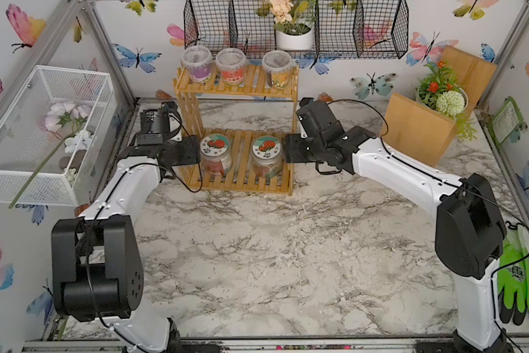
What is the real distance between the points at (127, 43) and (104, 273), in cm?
82.3
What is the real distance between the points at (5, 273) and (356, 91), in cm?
102.1
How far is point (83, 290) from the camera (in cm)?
46.1
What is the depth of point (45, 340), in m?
0.830
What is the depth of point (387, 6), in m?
0.970
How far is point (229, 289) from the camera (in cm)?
85.4
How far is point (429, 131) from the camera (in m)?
0.799
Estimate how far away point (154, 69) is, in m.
1.180
